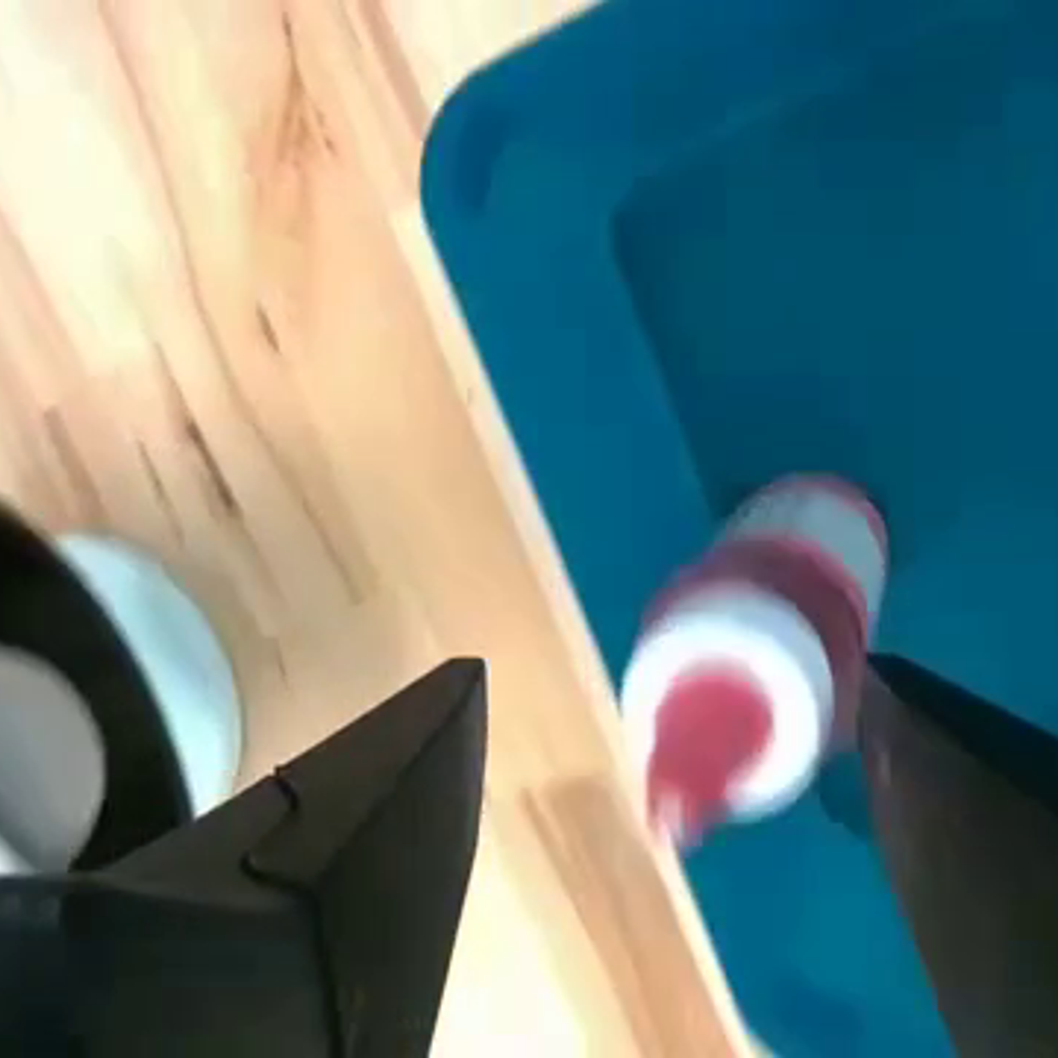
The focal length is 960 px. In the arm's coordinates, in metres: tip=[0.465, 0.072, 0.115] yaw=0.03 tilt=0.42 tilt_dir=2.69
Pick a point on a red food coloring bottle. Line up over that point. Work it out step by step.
Red food coloring bottle: at (747, 653)
Where the gripper would land: (712, 671)
Error right in the image ≈ 0.004 m
Error up in the image ≈ 0.003 m
Image right, in the arm's axes = (cos(yaw), sin(yaw)) = (cos(0.03), sin(0.03)) = (1.000, 0.030)
Image up, in the arm's axes = (-sin(yaw), cos(yaw)) = (-0.030, 1.000)
Move = error right × image right + error up × image up = 0.004 × (1.000, 0.030) + 0.003 × (-0.030, 1.000) = (0.004, 0.003) m
Goal = tip + move = (0.465, 0.072) + (0.004, 0.003) = (0.469, 0.075) m
Length of the move = √(0.004² + 0.003²) = 0.005 m
Lined up before moving (within 0.02 m)? 0.005 < 0.02, so yes
